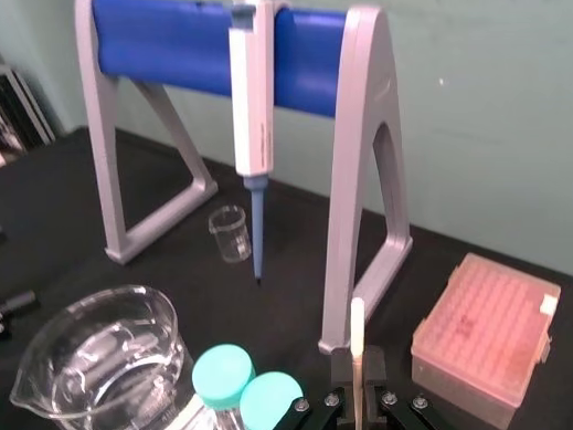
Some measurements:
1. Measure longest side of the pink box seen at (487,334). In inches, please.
5.0
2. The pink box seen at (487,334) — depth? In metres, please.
0.337
